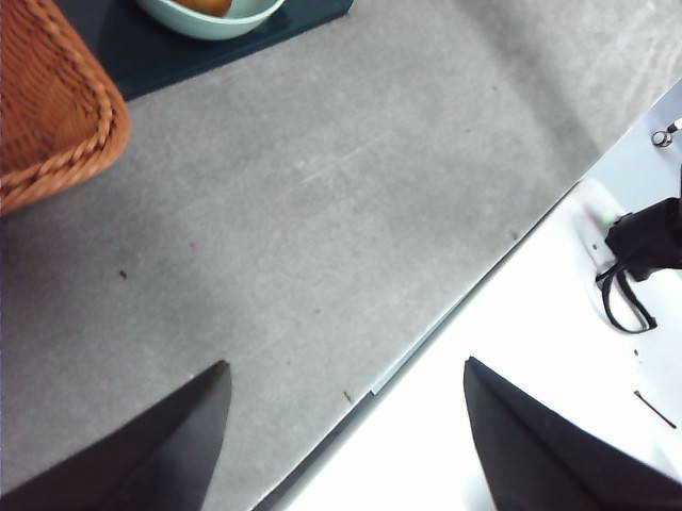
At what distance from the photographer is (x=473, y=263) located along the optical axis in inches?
15.94

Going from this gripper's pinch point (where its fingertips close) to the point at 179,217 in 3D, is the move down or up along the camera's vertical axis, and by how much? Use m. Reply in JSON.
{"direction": "up", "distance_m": 0.054}

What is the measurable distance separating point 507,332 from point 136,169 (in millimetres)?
301

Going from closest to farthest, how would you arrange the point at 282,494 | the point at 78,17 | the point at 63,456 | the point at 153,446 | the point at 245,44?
the point at 153,446 < the point at 63,456 < the point at 282,494 < the point at 78,17 < the point at 245,44

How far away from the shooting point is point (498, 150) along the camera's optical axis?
1.517 ft

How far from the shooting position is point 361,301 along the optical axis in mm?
348

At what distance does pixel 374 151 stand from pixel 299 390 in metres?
0.20

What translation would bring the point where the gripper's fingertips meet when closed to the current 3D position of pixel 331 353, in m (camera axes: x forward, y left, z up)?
(0.202, 0.012, -0.036)

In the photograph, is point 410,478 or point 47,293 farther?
point 410,478

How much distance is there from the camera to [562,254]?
453mm

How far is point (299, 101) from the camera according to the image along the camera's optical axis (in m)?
0.38

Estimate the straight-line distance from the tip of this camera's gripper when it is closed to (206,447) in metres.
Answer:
0.04

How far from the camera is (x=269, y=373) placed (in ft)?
0.99

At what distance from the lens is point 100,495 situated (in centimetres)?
6.9

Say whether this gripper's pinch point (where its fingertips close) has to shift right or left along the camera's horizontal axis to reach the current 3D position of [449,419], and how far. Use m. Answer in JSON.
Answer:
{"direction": "right", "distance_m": 0.071}

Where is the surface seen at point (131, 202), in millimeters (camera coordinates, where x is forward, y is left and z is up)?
(298, 133, 33)

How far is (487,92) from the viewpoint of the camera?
483 millimetres

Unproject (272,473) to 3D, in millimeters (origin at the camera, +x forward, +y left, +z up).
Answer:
(286, 45, -128)

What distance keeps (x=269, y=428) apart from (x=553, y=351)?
0.25m

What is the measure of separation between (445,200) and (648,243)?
0.20m

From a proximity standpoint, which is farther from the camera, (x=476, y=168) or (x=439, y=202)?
(x=476, y=168)

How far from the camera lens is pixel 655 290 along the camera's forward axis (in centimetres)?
49.7

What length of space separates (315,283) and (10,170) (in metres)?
0.19

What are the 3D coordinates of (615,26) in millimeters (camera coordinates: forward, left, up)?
(642, -352, 305)

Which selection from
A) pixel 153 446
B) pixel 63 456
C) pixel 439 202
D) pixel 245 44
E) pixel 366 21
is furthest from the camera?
pixel 366 21

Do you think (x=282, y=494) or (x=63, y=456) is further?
(x=282, y=494)

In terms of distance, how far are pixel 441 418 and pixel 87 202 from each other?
27.1 cm
